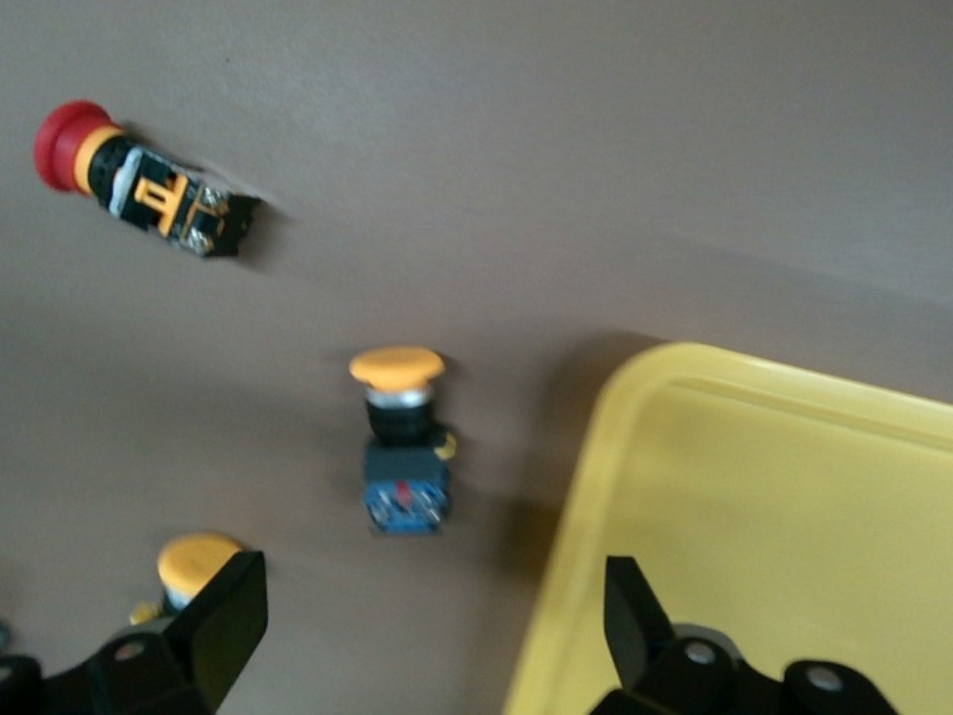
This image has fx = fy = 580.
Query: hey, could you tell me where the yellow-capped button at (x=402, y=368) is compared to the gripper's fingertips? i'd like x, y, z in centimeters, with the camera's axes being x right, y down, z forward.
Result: (-2.1, -5.6, 7.7)
